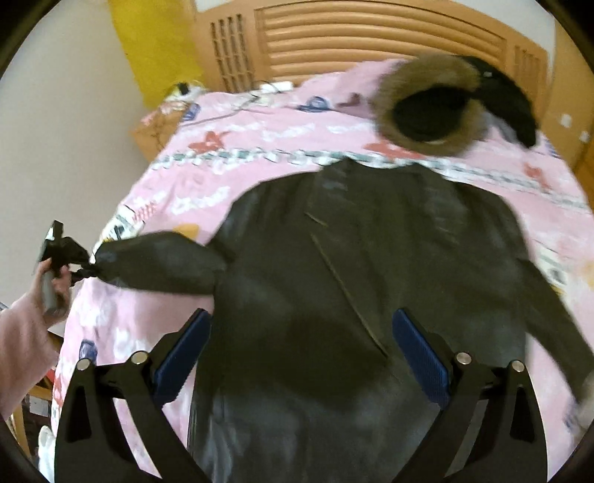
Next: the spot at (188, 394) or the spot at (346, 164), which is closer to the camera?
spot at (188, 394)
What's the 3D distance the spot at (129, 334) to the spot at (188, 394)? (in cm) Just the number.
17.6
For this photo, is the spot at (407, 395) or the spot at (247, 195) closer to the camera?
spot at (407, 395)
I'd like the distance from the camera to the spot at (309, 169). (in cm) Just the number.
49.7
